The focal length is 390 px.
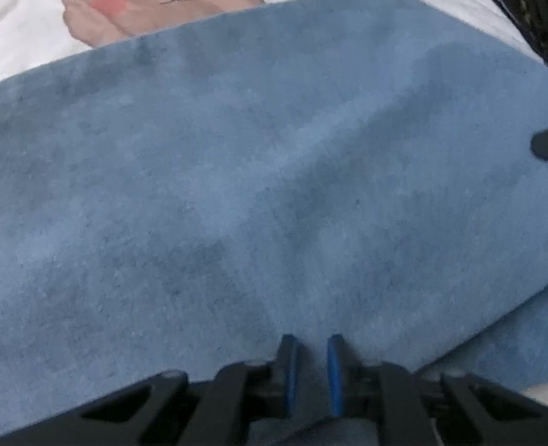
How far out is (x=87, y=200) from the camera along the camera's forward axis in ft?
0.548

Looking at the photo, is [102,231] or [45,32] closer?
[102,231]

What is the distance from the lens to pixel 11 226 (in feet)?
0.499

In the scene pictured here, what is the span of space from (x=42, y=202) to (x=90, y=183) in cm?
2.6

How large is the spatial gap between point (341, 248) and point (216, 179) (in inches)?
2.64

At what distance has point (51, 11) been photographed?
26.5 centimetres

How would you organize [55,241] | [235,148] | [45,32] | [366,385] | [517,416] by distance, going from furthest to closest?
[45,32] > [235,148] > [55,241] > [366,385] > [517,416]

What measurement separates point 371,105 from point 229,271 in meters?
0.127

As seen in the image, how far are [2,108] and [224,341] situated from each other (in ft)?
0.551

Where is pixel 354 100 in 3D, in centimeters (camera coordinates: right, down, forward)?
(4.5, -7.2, 21.5)

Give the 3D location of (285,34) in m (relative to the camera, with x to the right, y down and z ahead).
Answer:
(0.005, -0.127, 0.240)

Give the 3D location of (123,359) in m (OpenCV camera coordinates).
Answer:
(-0.059, 0.051, 0.136)

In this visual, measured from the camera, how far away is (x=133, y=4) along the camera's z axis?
0.276 m

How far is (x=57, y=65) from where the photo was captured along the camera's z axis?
0.185 meters

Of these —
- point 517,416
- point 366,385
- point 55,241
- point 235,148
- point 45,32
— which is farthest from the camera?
point 45,32

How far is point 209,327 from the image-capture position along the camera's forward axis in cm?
15.1

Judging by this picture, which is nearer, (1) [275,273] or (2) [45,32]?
(1) [275,273]

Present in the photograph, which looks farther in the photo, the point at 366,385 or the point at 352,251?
the point at 352,251

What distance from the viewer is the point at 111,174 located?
177 millimetres

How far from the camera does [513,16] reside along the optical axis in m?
0.374

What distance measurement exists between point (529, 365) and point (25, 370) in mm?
236

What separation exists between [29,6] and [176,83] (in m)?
0.224

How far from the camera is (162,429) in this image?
0.071 metres
